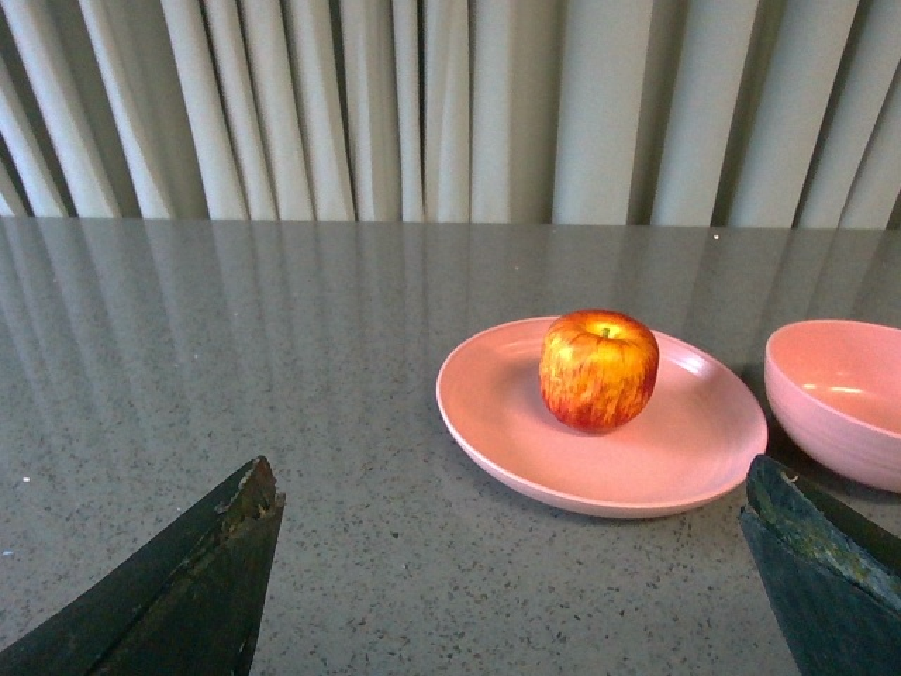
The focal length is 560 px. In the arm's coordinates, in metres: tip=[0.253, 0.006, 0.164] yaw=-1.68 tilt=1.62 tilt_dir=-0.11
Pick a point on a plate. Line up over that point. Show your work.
Plate: pixel (690, 447)
Spot straight below the gripper: below the picture
Gap right in the picture ~ 0.137 m
Gap up in the picture ~ 0.187 m
Picture right, in the arm's axes = (cos(yaw), sin(yaw)) = (cos(-1.68), sin(-1.68)) = (-0.109, -0.994)
Picture up, in the arm's axes = (-sin(yaw), cos(yaw)) = (0.994, -0.109)
Move = gap right * picture right + gap up * picture up = 0.137 * (-0.109, -0.994) + 0.187 * (0.994, -0.109) = (0.171, -0.157) m
Target = tip + move = (0.253, 0.006) + (0.171, -0.157) = (0.424, -0.151) m
Distance to move = sqrt(0.171**2 + (-0.157)**2) = 0.232 m
Already lined up (within 0.02 m)? 0.232 >= 0.02, so no
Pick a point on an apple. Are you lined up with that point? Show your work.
Apple: pixel (599, 365)
Spot straight below the gripper: below the picture
Gap right in the picture ~ 0.074 m
Gap up in the picture ~ 0.188 m
Picture right, in the arm's axes = (cos(yaw), sin(yaw)) = (cos(-1.68), sin(-1.68)) = (-0.109, -0.994)
Picture up, in the arm's axes = (-sin(yaw), cos(yaw)) = (0.994, -0.109)
Move = gap right * picture right + gap up * picture up = 0.074 * (-0.109, -0.994) + 0.188 * (0.994, -0.109) = (0.179, -0.094) m
Target = tip + move = (0.253, 0.006) + (0.179, -0.094) = (0.432, -0.088) m
Distance to move = sqrt(0.179**2 + (-0.094)**2) = 0.202 m
Lined up (within 0.02 m)? 0.202 >= 0.02, so no
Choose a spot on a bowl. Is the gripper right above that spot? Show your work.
Bowl: pixel (831, 369)
Spot straight below the gripper: below the picture
Gap right in the picture ~ 0.246 m
Gap up in the picture ~ 0.241 m
Picture right, in the arm's axes = (cos(yaw), sin(yaw)) = (cos(-1.68), sin(-1.68)) = (-0.109, -0.994)
Picture up, in the arm's axes = (-sin(yaw), cos(yaw)) = (0.994, -0.109)
Move = gap right * picture right + gap up * picture up = 0.246 * (-0.109, -0.994) + 0.241 * (0.994, -0.109) = (0.213, -0.271) m
Target = tip + move = (0.253, 0.006) + (0.213, -0.271) = (0.466, -0.265) m
Distance to move = sqrt(0.213**2 + (-0.271)**2) = 0.345 m
Lined up (within 0.02 m)? 0.345 >= 0.02, so no
